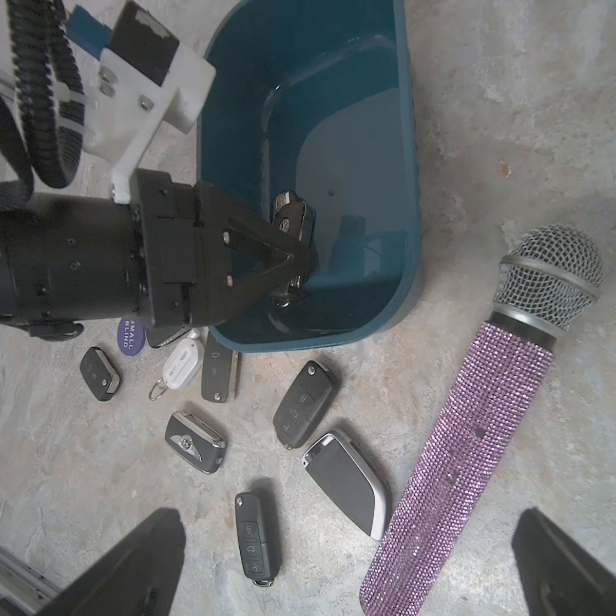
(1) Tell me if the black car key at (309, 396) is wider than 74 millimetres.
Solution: no
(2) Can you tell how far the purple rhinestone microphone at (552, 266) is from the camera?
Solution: 169 millimetres
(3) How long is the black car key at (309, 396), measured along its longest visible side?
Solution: 68 millimetres
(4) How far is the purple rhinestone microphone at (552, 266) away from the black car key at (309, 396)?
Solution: 180 millimetres
